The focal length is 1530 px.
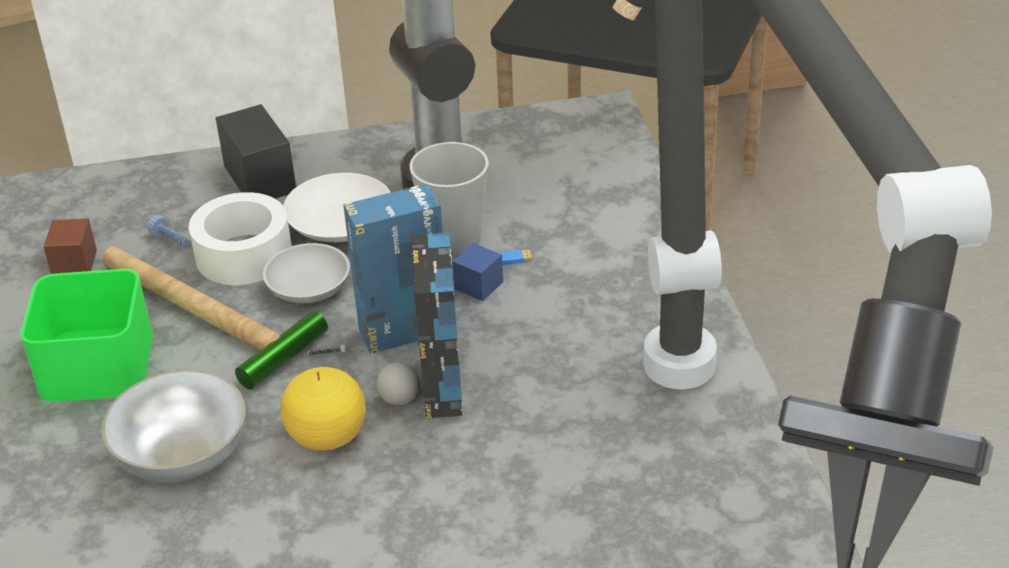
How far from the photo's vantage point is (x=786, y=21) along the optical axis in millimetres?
1150

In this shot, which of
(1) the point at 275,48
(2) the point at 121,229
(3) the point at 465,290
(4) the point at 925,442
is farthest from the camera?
(1) the point at 275,48

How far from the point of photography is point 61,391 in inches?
60.81

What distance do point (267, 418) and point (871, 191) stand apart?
186.6cm

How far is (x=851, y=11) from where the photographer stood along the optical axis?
365.1 cm

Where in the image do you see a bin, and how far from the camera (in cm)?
(87,317), 162.4 cm

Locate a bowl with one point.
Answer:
[307,273]

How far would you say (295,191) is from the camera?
177.7 cm

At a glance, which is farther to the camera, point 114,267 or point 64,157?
point 64,157

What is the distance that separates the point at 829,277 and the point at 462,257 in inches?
54.55

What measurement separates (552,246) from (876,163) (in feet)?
2.263

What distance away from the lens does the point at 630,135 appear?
1894mm

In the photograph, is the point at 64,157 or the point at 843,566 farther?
the point at 64,157

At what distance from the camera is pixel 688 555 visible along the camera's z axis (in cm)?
136.4

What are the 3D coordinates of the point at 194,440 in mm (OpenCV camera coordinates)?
(-304, 153, 1496)

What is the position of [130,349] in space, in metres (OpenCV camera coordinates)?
(-0.374, 0.066, 1.527)

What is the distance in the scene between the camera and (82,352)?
1.514 meters

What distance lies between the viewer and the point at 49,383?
5.040ft

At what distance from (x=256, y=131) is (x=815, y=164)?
65.07 inches
